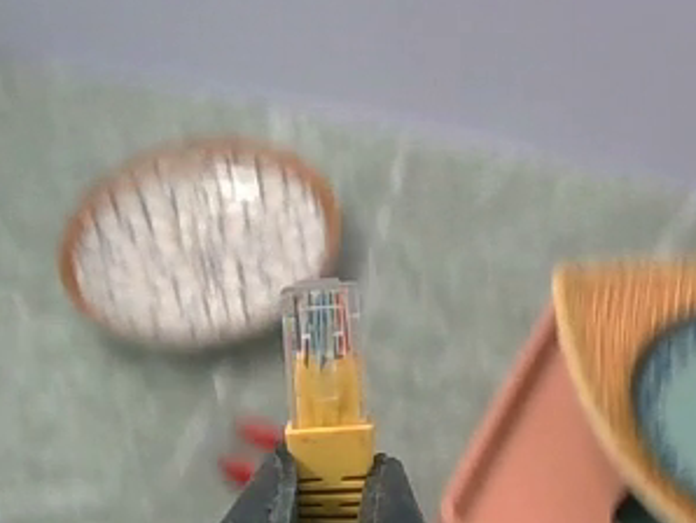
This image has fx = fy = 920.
1. Which has the larger distance to the camera, the yellow plug at (325, 370) or the point at (430, 465)?
Options: the yellow plug at (325, 370) | the point at (430, 465)
the point at (430, 465)
2. Which has the larger distance to the camera, the point at (540, 428) or the point at (300, 323)?
Options: the point at (540, 428) | the point at (300, 323)
the point at (540, 428)
3. Which has the larger distance to the camera, the point at (113, 514) or the point at (323, 395)?
Options: the point at (113, 514) | the point at (323, 395)
the point at (113, 514)
4. Which has the larger distance to the camera, the point at (183, 29) or the point at (50, 300)?
Options: the point at (50, 300) | the point at (183, 29)
the point at (183, 29)
5. What is the true 3D distance from the point at (183, 29) to the yellow plug at (325, 370)?
Options: 73 cm | 109 cm
73 cm
6. Can you estimate how far the point at (300, 323) is from the point at (430, 465)?
Options: 44 cm | 26 cm | 9 cm | 16 cm
44 cm
